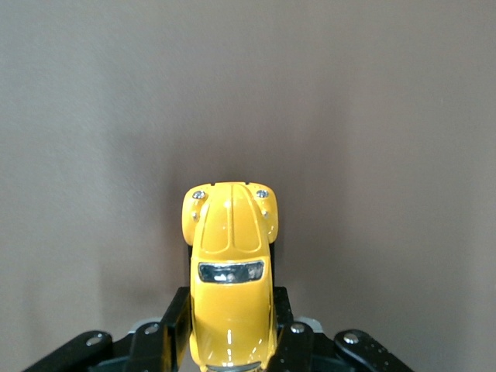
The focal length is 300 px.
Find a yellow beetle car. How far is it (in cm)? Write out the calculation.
Position in the image: (229, 217)
Endpoints: (191, 277), (272, 277)
Apparent size = 272 - 191 = 81 px
Real size ~ 3.7 cm
Distance = focal length * real size / apparent size = 300 * 3.7 / 81 = 13.7 cm
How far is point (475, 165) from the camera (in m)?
0.197
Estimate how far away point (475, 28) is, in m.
0.189
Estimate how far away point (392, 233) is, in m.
0.187
